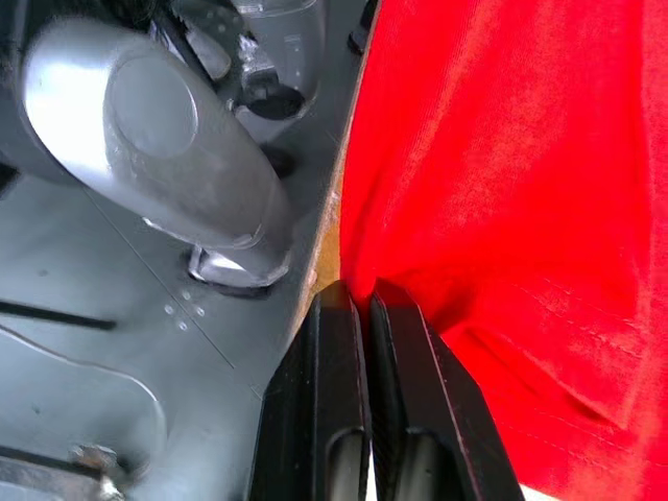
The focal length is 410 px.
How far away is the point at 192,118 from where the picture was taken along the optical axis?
0.266m

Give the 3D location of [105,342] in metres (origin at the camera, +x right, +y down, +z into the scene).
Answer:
(-0.457, 0.189, 0.816)

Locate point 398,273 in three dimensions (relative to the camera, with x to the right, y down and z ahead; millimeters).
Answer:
(15, 6, 95)

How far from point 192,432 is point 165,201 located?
673 mm

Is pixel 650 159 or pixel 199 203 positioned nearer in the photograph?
pixel 650 159

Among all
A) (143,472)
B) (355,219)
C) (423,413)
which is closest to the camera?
(423,413)

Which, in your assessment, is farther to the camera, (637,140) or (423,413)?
(637,140)

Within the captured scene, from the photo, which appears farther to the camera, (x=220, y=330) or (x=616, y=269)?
(x=220, y=330)

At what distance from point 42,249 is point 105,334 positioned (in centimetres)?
22.3

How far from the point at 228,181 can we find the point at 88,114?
0.115m

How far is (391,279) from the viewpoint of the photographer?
0.094 meters

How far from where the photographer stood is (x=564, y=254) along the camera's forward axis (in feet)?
0.335

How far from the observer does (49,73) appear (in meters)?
0.211

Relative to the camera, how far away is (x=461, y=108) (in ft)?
0.312

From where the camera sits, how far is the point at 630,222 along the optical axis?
0.331 feet

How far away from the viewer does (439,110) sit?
0.300 ft

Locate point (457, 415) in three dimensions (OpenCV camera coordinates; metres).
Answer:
(0.019, 0.025, 0.061)

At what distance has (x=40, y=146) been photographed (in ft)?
0.752

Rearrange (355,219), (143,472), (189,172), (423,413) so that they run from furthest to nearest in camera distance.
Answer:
(143,472) > (189,172) > (355,219) > (423,413)

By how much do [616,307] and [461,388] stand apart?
0.061 metres

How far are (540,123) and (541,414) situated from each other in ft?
0.233

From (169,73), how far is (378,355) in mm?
241

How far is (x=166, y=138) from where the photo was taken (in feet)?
0.827
